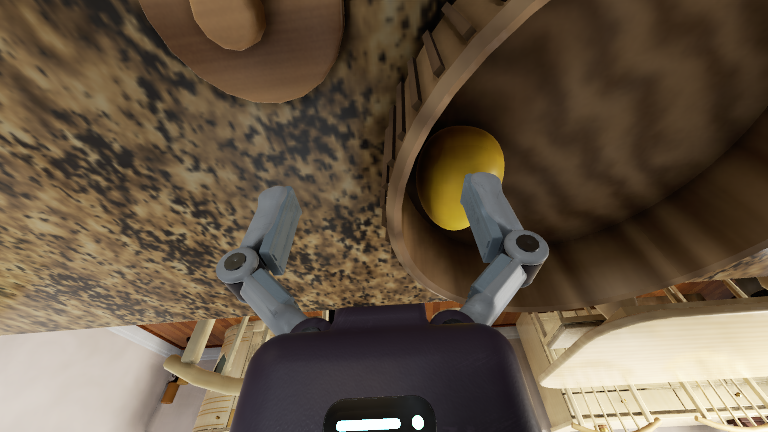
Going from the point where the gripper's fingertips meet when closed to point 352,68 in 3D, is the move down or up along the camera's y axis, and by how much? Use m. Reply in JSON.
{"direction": "up", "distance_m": 0.084}

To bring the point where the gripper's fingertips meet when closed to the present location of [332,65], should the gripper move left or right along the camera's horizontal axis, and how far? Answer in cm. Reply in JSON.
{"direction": "left", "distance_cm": 3.0}

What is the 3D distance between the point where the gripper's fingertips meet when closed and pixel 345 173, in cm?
12.6

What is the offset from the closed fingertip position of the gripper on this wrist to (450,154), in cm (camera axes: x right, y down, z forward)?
(4.1, -2.6, 4.5)

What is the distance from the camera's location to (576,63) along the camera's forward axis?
0.169 meters

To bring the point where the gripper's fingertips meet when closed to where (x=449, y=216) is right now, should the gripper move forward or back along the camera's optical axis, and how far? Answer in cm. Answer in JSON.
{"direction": "forward", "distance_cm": 6.2}

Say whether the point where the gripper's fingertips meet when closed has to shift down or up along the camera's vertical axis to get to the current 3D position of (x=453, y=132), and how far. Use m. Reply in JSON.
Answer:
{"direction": "up", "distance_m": 0.041}

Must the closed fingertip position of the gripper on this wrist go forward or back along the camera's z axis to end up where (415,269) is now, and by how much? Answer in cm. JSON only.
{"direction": "forward", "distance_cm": 8.7}

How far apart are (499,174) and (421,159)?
0.162ft

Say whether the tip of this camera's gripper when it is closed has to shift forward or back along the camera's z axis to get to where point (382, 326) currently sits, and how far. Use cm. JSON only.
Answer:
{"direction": "back", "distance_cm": 5.7}

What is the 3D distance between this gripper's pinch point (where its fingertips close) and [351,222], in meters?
0.168

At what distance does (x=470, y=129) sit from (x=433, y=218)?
0.064 meters

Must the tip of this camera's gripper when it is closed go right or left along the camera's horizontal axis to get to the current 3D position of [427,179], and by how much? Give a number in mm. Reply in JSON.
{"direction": "right", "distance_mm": 30}

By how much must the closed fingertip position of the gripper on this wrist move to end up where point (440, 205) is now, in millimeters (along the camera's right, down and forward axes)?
(38, 4, 60)

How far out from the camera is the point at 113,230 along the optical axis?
0.924 ft

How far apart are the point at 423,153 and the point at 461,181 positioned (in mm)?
34

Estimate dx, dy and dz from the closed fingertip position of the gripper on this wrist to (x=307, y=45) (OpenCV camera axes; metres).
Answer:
(-0.042, -0.089, 0.042)

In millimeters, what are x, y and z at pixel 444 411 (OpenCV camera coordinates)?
(10, 34, 48)

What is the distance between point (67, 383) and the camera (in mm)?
2000

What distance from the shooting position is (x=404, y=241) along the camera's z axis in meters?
0.186
